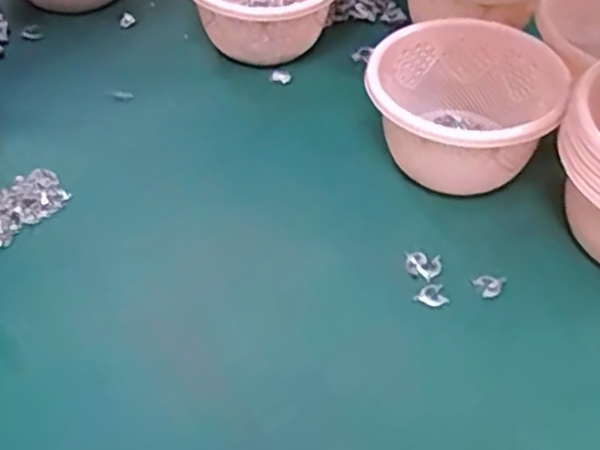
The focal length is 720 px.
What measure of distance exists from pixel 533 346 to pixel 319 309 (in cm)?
14.7

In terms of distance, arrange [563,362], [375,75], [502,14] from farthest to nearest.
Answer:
[502,14] → [375,75] → [563,362]

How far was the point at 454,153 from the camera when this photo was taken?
52.4 cm

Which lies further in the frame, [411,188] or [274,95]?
[274,95]

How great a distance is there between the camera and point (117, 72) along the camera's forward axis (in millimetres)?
677

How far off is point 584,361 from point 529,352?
0.119ft

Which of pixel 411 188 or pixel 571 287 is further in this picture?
pixel 411 188

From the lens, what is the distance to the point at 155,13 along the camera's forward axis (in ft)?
2.436

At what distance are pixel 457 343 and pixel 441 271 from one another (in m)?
0.059

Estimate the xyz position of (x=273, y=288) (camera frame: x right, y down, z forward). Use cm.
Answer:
(-1.8, 4.4, 51.1)

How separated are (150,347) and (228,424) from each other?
7.6 cm

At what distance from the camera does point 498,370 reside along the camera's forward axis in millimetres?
478

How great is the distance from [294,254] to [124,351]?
0.444ft

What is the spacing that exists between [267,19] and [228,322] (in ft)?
0.921

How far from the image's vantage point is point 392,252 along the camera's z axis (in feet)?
1.762

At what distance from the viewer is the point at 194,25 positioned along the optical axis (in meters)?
0.715

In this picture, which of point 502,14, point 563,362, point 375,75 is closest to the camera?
point 563,362

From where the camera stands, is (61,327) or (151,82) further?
(151,82)

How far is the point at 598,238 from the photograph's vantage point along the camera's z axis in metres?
0.519

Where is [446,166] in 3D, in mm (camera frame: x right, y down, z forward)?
(111, -45, 540)

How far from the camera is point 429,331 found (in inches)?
19.59

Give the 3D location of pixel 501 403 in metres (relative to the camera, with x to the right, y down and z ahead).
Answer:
(0.128, 0.113, 0.464)

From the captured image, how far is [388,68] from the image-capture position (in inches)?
22.48
